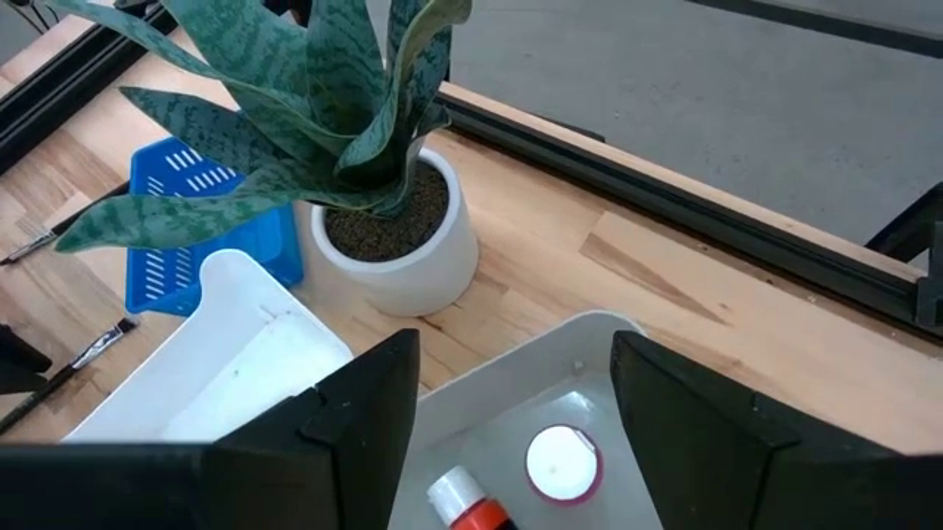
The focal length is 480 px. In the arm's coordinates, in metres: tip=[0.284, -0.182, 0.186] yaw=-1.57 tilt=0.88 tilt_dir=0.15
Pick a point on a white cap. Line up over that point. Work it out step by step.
White cap: pixel (562, 451)
Where the gripper would land: (543, 428)
Error right in the picture ~ 0.007 m
Error up in the picture ~ -0.009 m
Picture right, in the arm's axes = (cos(yaw), sin(yaw)) = (cos(-1.57), sin(-1.57)) = (0.001, -1.000)
Picture up, in the arm's axes = (-sin(yaw), cos(yaw)) = (1.000, 0.001)
Move = error right * picture right + error up * picture up = 0.007 * (0.001, -1.000) + (-0.009) * (1.000, 0.001) = (-0.009, -0.007) m
Target = tip + move = (0.284, -0.182) + (-0.009, -0.007) = (0.275, -0.189) m
Distance to move = sqrt((-0.009)**2 + (-0.007)**2) = 0.011 m
Lined up to begin with (within 0.02 m)? 0.011 < 0.02, so yes
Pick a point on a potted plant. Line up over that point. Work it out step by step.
Potted plant: pixel (335, 118)
Where the gripper would land: (543, 428)
Error right in the picture ~ -0.086 m
Error up in the picture ~ 0.136 m
Picture right, in the arm's axes = (cos(yaw), sin(yaw)) = (cos(-1.57), sin(-1.57)) = (0.001, -1.000)
Picture up, in the arm's axes = (-sin(yaw), cos(yaw)) = (1.000, 0.001)
Move = error right * picture right + error up * picture up = -0.086 * (0.001, -1.000) + 0.136 * (1.000, 0.001) = (0.136, 0.086) m
Target = tip + move = (0.284, -0.182) + (0.136, 0.086) = (0.420, -0.096) m
Distance to move = sqrt(0.136**2 + 0.086**2) = 0.161 m
Lined up to begin with (within 0.02 m)? 0.161 >= 0.02, so no
